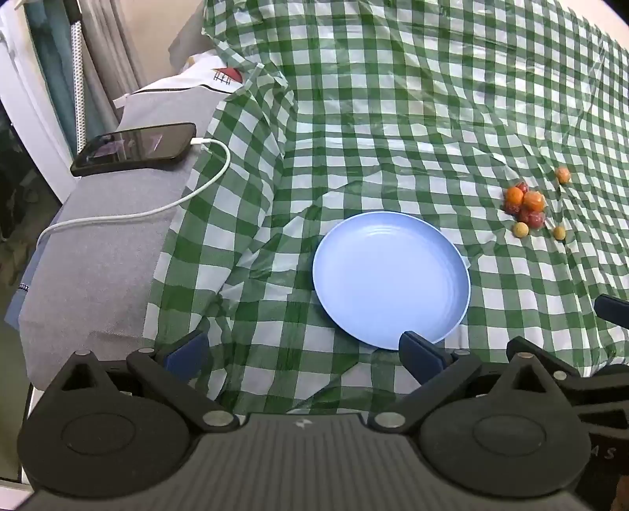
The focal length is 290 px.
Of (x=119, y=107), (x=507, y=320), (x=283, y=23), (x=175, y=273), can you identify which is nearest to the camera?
(x=175, y=273)

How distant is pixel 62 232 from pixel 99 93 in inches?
25.37

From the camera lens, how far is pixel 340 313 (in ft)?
1.072

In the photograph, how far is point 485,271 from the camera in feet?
1.171

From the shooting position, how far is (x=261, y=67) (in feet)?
1.208

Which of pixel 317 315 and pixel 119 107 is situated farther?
pixel 119 107

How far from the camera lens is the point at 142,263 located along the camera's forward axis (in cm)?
22.7

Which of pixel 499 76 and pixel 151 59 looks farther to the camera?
pixel 151 59

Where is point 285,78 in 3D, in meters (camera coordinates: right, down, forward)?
(-0.042, -0.391, 0.536)

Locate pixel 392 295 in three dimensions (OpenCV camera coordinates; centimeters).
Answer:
(10.7, 4.0, 34.5)

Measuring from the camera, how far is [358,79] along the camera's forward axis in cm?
52.3

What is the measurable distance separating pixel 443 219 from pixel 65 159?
104.9cm

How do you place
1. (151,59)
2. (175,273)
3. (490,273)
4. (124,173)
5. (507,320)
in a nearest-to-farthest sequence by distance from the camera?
(175,273)
(124,173)
(507,320)
(490,273)
(151,59)

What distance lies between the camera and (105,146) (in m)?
0.281

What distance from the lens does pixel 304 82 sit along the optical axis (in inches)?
21.09

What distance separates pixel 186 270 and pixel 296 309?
0.138 m

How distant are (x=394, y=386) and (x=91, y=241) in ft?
1.105

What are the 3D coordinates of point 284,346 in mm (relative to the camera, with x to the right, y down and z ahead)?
(-23, 92, 310)

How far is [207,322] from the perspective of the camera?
0.266 metres

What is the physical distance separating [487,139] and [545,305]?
0.397 metres

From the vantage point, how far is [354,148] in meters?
0.523

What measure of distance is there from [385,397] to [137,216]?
11.72 inches
